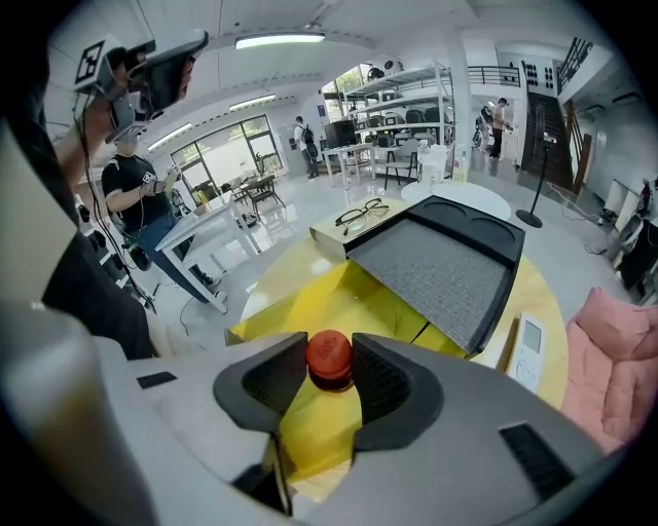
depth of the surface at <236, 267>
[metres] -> 1.99
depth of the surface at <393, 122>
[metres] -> 2.17
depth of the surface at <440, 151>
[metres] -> 0.59
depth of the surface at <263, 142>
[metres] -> 4.75
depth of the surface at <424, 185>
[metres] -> 0.53
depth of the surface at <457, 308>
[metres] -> 0.14
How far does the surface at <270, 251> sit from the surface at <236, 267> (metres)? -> 0.53
